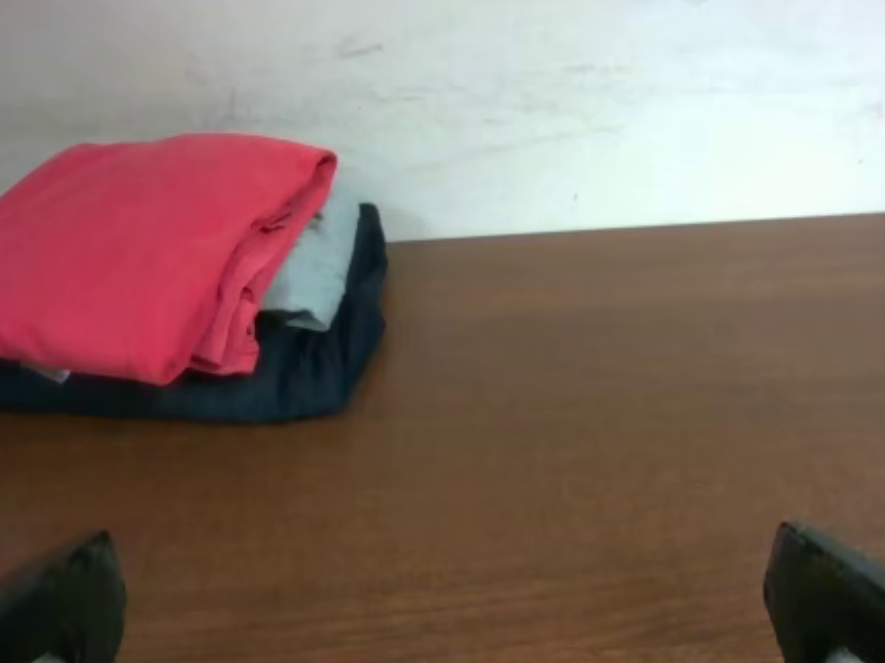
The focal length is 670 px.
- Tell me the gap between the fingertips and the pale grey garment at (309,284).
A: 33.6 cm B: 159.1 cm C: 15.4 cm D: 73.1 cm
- A
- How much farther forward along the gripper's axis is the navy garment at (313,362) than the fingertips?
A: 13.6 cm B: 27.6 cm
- B
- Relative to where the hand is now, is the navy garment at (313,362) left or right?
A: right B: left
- B
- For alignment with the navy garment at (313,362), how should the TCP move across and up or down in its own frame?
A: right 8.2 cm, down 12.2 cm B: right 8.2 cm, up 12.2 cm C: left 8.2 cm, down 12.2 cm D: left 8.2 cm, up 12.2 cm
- C
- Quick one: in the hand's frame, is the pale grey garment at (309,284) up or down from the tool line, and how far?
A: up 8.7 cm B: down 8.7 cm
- B
